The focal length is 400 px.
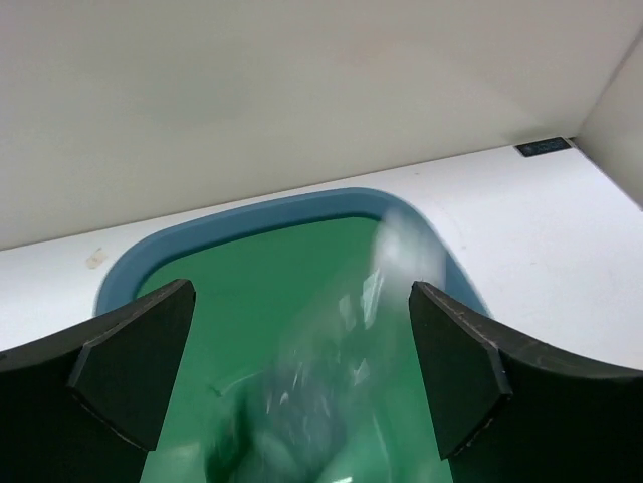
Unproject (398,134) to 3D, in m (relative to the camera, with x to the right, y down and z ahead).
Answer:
(0.134, -0.175, 0.623)

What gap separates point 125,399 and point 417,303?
3.73 inches

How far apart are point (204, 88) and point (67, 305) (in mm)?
318

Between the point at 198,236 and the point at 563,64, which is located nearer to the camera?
the point at 198,236

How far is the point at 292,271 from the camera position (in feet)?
1.18

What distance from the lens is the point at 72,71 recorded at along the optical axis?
40.9cm

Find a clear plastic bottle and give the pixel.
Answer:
(342,362)

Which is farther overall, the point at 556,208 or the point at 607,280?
the point at 556,208

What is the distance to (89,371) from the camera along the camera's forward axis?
0.271ft

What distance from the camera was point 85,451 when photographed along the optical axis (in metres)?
0.08

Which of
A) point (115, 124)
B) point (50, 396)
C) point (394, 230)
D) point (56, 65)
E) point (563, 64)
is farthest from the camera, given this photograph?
point (563, 64)

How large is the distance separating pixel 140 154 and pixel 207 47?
0.560 ft

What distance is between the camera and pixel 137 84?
440 millimetres

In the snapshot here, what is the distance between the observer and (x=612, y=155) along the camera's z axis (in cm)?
68.5

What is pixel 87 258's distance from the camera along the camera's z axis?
20.93 inches

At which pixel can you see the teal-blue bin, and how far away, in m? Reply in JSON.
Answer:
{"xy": [251, 216], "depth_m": 0.303}

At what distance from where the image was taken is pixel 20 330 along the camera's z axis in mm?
471

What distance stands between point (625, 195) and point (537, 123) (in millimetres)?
185

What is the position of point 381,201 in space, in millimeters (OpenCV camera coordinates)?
(53, -34, 311)
